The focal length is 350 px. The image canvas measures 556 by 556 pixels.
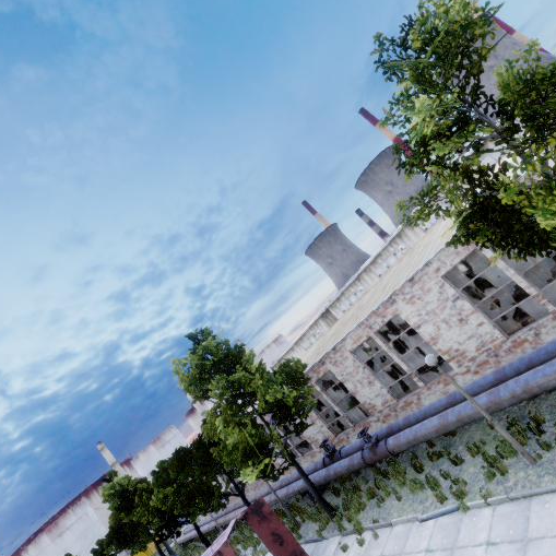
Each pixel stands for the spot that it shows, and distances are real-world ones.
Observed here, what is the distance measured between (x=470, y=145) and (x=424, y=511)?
409 inches

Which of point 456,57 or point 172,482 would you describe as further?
point 172,482

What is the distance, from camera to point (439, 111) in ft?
20.2

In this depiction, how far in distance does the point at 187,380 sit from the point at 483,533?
11928 mm

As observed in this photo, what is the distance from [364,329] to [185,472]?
507 inches

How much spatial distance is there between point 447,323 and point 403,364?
3.09 metres

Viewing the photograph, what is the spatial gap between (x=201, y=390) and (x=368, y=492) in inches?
322

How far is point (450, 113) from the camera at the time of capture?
22.5 ft

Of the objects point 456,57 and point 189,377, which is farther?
point 189,377

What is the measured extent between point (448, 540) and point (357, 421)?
430 inches

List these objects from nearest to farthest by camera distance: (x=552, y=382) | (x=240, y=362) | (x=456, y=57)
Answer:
(x=456, y=57) < (x=552, y=382) < (x=240, y=362)

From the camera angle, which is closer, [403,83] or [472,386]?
[403,83]

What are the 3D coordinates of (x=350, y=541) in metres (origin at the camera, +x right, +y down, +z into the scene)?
(2.62, 9.28, 12.81)

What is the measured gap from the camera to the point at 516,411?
10.6 metres

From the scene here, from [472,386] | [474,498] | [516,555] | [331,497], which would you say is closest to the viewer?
[516,555]

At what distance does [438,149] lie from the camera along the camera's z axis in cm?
613

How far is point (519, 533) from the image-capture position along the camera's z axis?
7.36 meters

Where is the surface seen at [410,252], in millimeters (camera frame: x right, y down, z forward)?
(7159, -1380, 18288)

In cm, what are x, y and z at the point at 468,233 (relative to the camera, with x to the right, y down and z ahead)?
(401, -95, 704)

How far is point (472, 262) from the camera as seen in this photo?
108ft

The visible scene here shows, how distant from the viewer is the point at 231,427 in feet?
50.8

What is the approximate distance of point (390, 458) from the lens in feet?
46.1

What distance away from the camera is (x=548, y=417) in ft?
30.3
